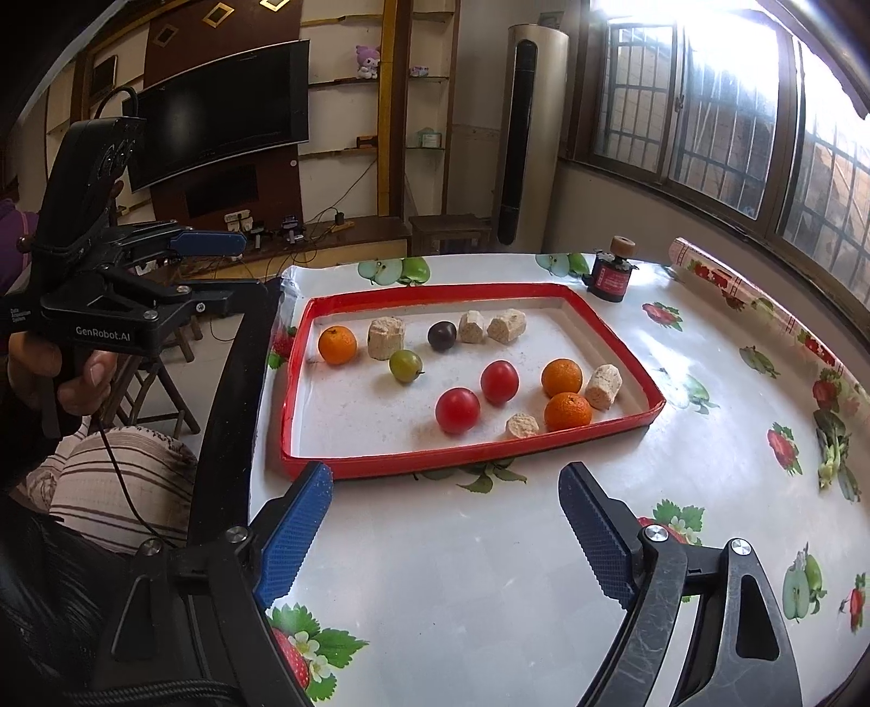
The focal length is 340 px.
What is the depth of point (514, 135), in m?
1.525
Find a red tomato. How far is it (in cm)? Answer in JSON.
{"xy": [457, 411], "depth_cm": 22.6}
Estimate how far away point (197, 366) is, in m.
1.360
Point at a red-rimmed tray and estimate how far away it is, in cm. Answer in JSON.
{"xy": [348, 416], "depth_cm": 24.7}
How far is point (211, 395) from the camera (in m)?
1.237
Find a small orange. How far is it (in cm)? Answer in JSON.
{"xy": [336, 345], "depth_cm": 27.5}
